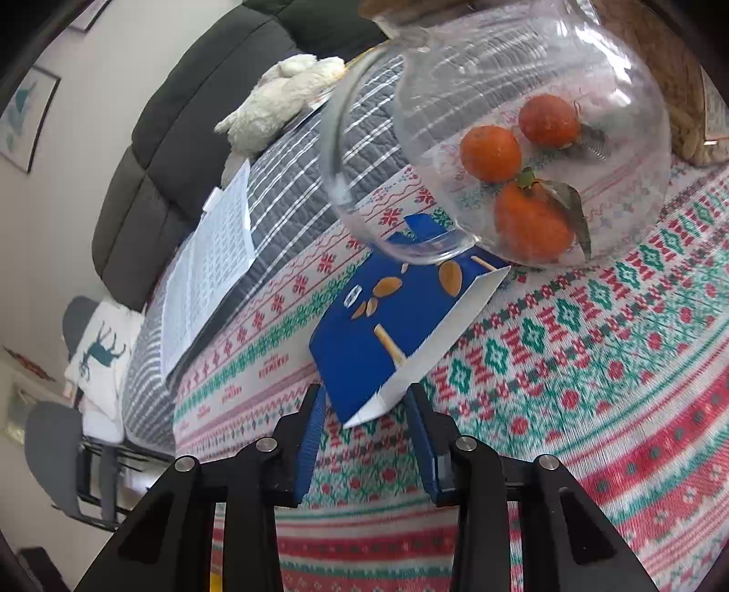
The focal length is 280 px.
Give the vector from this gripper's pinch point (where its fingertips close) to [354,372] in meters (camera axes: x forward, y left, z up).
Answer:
(0.001, 0.007, 0.012)

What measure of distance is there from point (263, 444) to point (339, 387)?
0.061 meters

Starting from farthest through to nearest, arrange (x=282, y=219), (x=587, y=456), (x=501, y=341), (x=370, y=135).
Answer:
(x=282, y=219) > (x=370, y=135) > (x=501, y=341) > (x=587, y=456)

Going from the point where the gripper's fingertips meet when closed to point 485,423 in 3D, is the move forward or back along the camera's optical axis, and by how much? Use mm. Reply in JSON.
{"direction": "back", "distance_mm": 31}

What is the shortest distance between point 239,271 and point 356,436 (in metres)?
0.178

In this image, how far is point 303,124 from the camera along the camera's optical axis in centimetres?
23.5

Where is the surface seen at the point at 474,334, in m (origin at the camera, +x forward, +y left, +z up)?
(0.116, -0.047, -0.006)

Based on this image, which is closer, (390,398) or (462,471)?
(462,471)

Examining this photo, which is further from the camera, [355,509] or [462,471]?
[355,509]

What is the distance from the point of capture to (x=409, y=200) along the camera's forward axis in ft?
0.570

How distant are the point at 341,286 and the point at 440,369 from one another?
0.091 m

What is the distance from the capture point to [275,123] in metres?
0.319

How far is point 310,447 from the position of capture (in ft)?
0.281

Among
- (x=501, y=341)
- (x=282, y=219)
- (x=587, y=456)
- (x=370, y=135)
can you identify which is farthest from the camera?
(x=282, y=219)

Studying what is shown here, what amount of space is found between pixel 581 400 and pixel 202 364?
1.129ft

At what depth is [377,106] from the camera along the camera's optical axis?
0.599 ft

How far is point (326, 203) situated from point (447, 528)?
0.763 ft

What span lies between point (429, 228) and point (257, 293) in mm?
177

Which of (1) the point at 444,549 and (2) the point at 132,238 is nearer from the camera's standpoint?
(1) the point at 444,549

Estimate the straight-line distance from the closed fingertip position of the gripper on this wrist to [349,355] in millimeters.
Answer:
23

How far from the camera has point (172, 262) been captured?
0.677 m

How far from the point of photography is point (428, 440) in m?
0.080

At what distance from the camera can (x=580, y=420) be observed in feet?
0.245

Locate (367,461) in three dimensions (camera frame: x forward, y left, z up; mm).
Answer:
(128, 0, -70)

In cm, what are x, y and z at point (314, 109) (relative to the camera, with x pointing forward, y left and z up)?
(23.3, 5.5, 22.4)

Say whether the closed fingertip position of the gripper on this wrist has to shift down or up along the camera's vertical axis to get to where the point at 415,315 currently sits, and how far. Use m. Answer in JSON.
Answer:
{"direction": "up", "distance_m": 0.039}

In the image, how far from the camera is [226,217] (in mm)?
285
